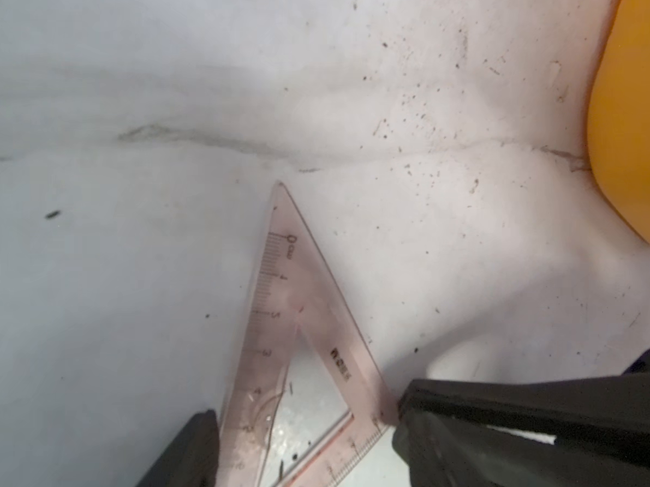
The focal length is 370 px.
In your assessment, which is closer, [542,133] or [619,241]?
[542,133]

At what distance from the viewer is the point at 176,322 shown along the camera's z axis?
92 millimetres

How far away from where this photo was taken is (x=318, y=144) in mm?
103

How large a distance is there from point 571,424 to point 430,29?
126 millimetres

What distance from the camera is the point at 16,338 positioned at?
7.7 cm

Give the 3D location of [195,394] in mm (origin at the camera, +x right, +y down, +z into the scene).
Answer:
(-34, 37, 97)

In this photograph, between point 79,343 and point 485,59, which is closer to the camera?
point 79,343

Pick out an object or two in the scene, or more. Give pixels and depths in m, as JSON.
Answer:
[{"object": "pinkish set square", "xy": [312, 324], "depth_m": 0.112}]

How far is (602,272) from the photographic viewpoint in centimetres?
19.1

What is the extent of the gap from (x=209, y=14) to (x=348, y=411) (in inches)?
4.53

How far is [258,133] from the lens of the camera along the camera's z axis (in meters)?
0.095

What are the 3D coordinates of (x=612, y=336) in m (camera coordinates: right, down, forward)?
(0.157, 0.047, 0.206)

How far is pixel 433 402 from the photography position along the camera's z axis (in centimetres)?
12.7

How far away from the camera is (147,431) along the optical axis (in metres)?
0.093

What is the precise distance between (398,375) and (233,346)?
0.062 metres

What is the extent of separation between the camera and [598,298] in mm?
193

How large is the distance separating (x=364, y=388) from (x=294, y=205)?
0.064 m
